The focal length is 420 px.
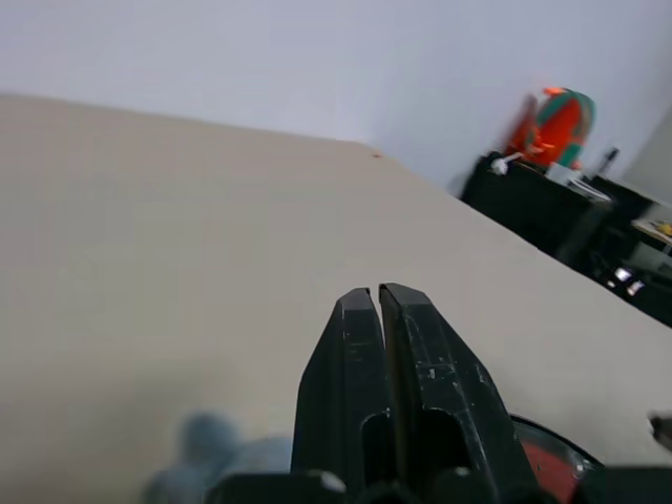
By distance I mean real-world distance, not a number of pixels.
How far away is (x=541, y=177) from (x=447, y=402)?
45.42 inches

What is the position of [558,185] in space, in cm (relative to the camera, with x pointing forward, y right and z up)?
(105.0, 56.5, 17.8)

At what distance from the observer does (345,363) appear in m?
0.07

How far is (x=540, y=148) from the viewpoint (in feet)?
3.74

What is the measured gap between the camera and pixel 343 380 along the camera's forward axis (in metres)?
0.07

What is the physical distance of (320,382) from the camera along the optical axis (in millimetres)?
67

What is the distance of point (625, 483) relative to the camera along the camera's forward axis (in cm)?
4.7

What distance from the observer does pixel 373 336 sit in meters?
0.07

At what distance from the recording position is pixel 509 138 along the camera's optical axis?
3.779ft

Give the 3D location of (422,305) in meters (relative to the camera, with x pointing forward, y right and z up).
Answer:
(0.083, 0.017, -0.010)

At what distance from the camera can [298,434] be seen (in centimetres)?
6.1

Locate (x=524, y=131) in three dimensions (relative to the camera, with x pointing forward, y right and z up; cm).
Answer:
(115.6, 52.8, 34.5)

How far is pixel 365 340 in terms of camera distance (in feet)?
0.24
